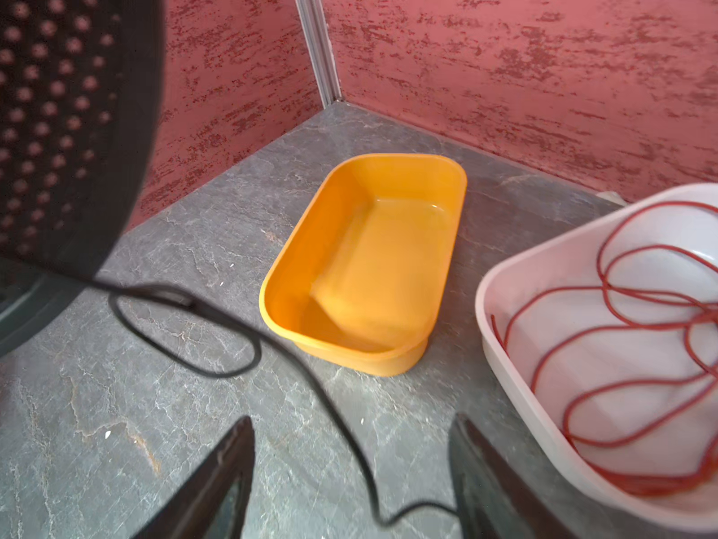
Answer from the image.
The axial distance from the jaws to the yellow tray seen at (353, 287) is 235 mm.
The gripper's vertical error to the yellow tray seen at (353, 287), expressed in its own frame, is 92 mm down.
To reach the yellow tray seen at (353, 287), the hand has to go right.
